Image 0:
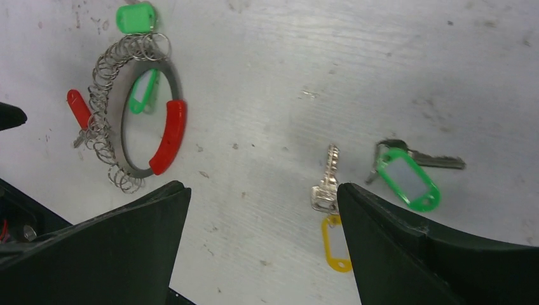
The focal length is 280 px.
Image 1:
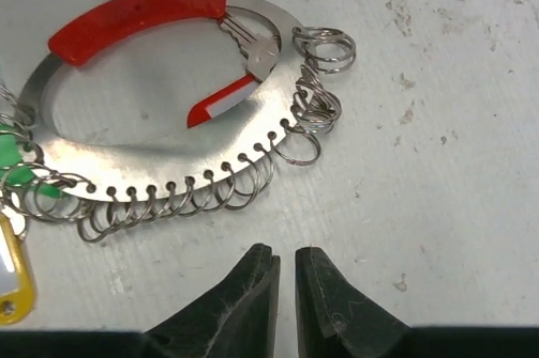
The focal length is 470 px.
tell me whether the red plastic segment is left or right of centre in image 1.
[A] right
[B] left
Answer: B
